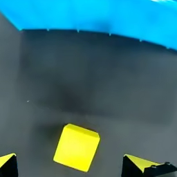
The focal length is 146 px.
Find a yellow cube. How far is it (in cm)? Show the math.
Position in the image: (76, 148)
Opposite edges: (58, 141), (95, 153)
Size in the image = sqrt((95 - 58)^2 + (153 - 141)^2) = 39 px
True size: about 3.1 cm
Depth = focal length * true size / size in the image = 146 * 3.1 / 39 = 11.6 cm
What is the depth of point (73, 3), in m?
0.097
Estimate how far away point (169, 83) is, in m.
0.132
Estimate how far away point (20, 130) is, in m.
0.151
